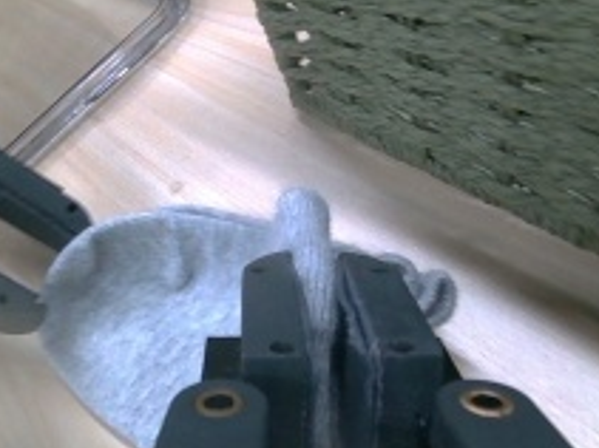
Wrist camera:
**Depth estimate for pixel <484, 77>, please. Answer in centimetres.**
It's roughly 14.9 cm from the lens.

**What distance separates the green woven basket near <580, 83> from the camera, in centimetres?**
Somewhere near 13.2 cm.

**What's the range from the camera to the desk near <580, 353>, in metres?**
Around 0.153 m.

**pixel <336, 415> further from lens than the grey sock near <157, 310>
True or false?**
False.

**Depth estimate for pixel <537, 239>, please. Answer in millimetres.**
It's about 173 mm away.

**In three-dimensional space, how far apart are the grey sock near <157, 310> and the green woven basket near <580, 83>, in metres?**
They're about 0.121 m apart.

